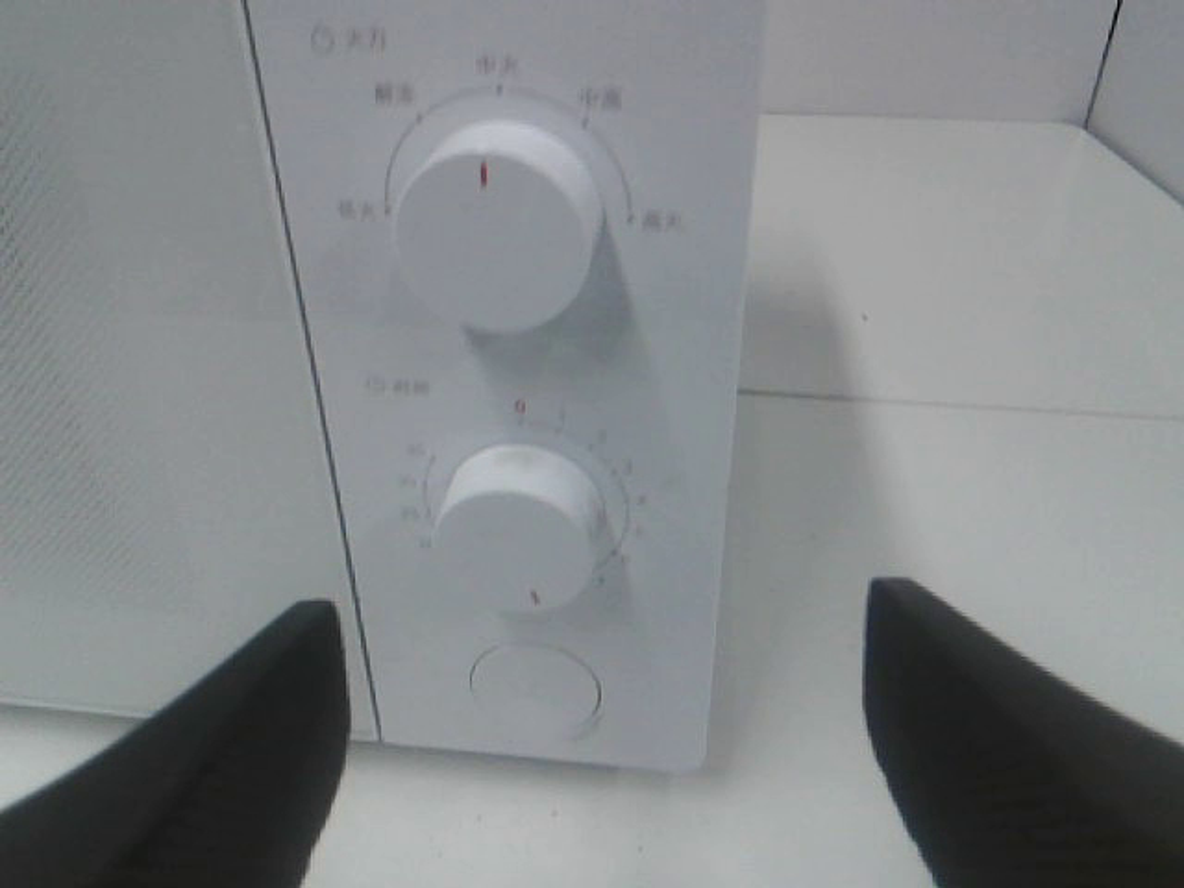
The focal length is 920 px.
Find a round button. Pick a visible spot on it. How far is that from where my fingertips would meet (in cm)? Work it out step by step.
Where the fingertips would meet: pixel (595, 651), depth ~ 12.0 cm
Round button: pixel (537, 685), depth ~ 24.5 cm
Ahead = object depth - fingertip depth = 24.5 - 12.0 = 12.5 cm
Right of the fingertips ~ -1.5 cm
Down from the fingertips ~ 4.1 cm
Total distance = sqrt(ahead**2 + right**2 + down**2) = sqrt(12.5**2 + (-1.5)**2 + 4.1**2) = 13.2 cm
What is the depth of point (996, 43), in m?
0.85
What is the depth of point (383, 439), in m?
0.21
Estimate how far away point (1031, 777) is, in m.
0.08
